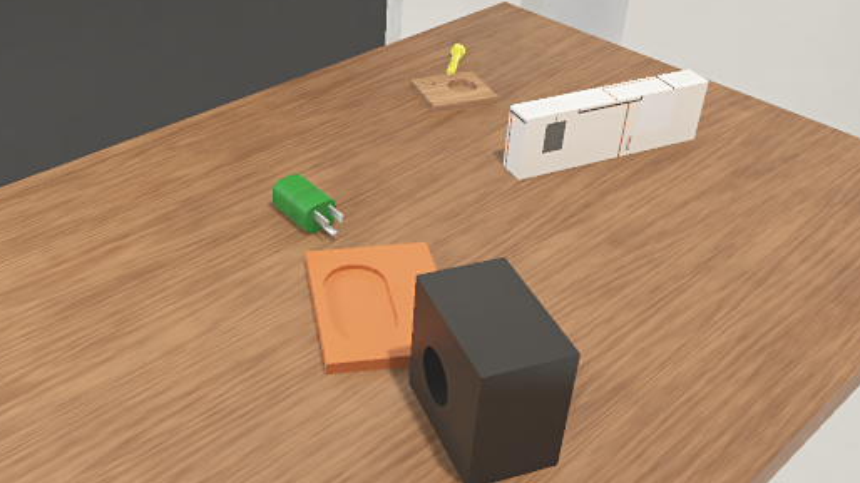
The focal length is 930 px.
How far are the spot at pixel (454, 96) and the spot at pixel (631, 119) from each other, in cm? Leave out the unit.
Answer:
16.5
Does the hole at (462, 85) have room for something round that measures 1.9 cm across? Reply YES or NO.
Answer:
YES
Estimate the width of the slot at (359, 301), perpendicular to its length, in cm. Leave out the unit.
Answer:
4.3
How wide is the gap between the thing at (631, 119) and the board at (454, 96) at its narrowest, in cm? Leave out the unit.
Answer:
9.7
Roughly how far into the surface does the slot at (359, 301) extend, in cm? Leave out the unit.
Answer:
0.4
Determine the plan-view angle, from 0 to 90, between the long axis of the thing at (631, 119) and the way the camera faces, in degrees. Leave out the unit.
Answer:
60
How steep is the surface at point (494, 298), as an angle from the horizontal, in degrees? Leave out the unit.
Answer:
0
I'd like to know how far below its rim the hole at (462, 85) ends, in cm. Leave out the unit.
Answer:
0.7
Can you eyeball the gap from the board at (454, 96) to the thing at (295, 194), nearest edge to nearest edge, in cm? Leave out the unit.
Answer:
17.9
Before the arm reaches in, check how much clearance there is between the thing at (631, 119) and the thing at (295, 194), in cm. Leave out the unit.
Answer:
16.1
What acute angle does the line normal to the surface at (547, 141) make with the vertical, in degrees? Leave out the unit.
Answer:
90
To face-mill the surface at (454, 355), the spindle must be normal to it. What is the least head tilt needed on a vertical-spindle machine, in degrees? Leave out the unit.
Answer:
89
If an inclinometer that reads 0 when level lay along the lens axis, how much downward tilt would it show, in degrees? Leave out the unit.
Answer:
36
